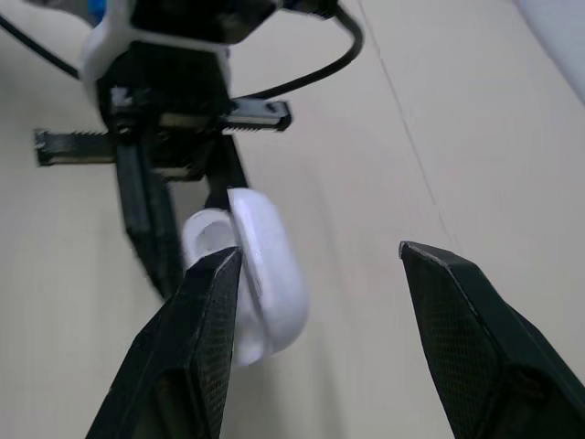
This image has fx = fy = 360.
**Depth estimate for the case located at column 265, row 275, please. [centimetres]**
It's 10.1 centimetres away.

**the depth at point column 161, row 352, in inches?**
Approximately 2.4 inches.

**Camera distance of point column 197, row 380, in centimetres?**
It's about 6.2 centimetres away.

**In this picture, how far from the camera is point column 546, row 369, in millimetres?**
Somewhere near 56 millimetres.

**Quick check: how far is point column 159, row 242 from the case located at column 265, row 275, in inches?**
It's about 1.5 inches.

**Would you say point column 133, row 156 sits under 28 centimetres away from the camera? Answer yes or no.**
Yes

